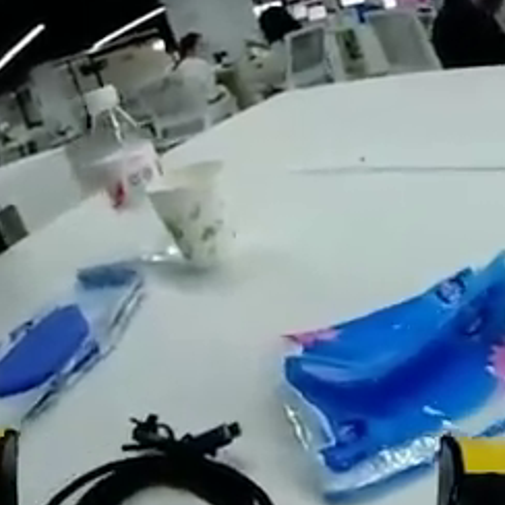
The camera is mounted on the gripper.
(1) Treating the picture as a map oriented with north at the top, which is further south: the blue tissue pack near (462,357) or the cup?
a. the blue tissue pack
b. the cup
Solution: a.
(2) Using top-left origin pixel coordinates, which of the cup or the blue tissue pack has the minimum vertical coordinate?
a. the cup
b. the blue tissue pack
Solution: a.
(3) If I put my fingers on the left side of the blue tissue pack, from the camera's view, are they between the blue tissue pack and the cup?
a. no
b. yes
Solution: b.
(4) In a left-right flipped copy of this picture, which side would the cup be on relative to the blue tissue pack, left or right?
a. left
b. right
Solution: b.
